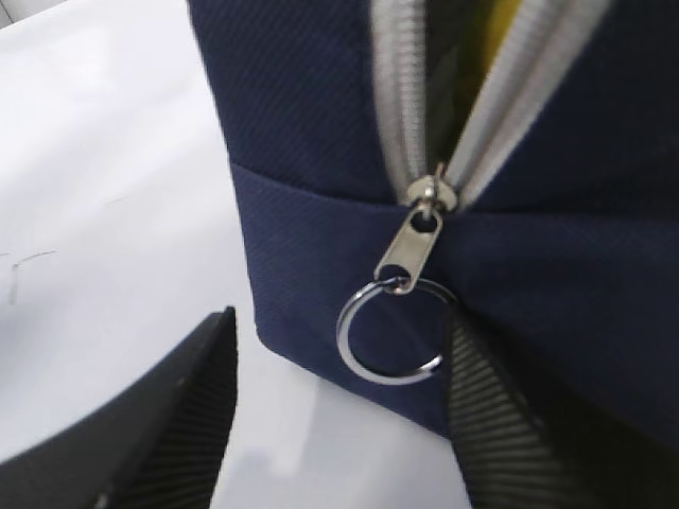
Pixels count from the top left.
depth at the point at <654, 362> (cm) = 10.5
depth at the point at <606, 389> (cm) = 11.4
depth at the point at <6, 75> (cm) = 47.5
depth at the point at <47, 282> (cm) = 24.9
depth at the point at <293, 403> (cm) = 17.9
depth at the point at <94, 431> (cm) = 7.3
